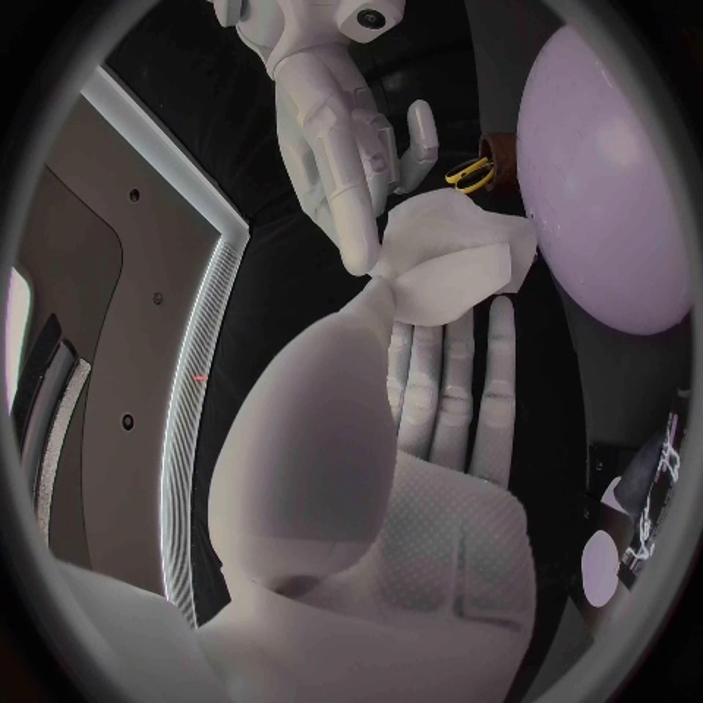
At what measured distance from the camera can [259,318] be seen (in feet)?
3.338

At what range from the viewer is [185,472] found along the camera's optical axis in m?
0.931

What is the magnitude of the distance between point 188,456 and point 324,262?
128.6 cm

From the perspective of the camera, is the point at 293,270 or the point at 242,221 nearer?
the point at 293,270

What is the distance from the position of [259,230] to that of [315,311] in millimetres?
950

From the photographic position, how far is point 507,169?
0.200m

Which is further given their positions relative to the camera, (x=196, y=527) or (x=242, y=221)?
(x=242, y=221)

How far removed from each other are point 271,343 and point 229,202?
1.046 metres

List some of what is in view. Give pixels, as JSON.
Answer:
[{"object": "sheet face mask", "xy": [454, 271]}, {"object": "scissors", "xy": [467, 175]}]

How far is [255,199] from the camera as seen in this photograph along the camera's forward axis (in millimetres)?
1203

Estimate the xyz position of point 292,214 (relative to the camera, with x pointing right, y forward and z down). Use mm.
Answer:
(-407, 1171, -733)

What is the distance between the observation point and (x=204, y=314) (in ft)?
3.568

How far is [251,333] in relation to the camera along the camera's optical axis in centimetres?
102.6

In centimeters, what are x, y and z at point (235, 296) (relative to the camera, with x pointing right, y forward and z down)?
(-82.2, 122.1, -30.7)

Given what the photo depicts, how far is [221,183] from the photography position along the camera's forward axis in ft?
3.505

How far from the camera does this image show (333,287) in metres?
0.832

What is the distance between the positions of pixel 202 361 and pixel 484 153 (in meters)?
1.522
